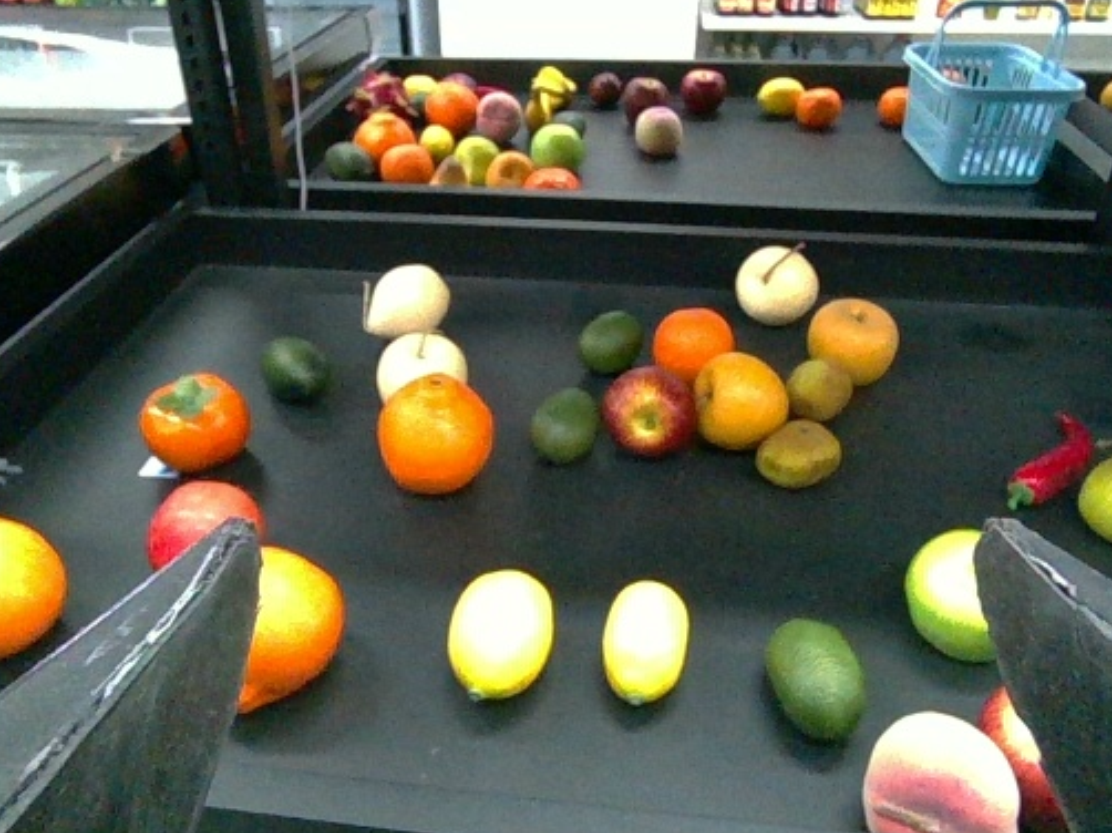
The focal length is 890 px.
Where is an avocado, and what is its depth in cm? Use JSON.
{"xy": [816, 679], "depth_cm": 52.2}
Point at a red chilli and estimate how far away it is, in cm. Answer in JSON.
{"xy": [1048, 459], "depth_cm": 72.7}
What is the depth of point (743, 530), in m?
0.694
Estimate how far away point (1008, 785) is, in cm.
43.7
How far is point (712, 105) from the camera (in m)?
1.773
